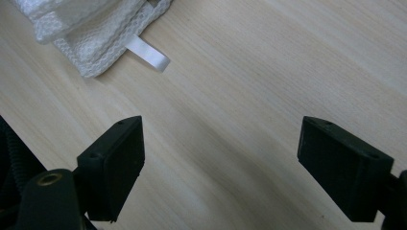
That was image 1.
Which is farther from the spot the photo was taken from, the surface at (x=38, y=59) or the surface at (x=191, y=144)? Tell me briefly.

The surface at (x=38, y=59).

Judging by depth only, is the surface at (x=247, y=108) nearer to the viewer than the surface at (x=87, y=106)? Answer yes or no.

yes

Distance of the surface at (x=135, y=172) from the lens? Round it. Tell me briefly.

Somewhere near 9 cm.

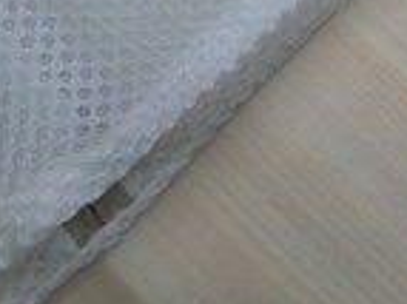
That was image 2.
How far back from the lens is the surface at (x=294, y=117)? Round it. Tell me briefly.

Approximately 15 cm.

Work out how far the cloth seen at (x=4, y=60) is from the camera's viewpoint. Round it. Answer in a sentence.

It's roughly 14 cm from the lens.

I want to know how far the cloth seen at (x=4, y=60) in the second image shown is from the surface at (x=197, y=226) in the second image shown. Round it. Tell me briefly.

Close to 6 cm.

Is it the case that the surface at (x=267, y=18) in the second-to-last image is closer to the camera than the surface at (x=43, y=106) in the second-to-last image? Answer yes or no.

yes

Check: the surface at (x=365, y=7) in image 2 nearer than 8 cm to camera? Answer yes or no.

no

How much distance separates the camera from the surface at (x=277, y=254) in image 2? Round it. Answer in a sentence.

Its depth is about 14 cm.

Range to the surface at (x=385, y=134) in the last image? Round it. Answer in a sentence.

It's roughly 15 cm from the lens.

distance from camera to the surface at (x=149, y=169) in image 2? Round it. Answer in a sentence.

The camera is 14 cm from the surface at (x=149, y=169) in image 2.

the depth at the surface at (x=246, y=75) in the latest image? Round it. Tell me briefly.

15 cm or so.

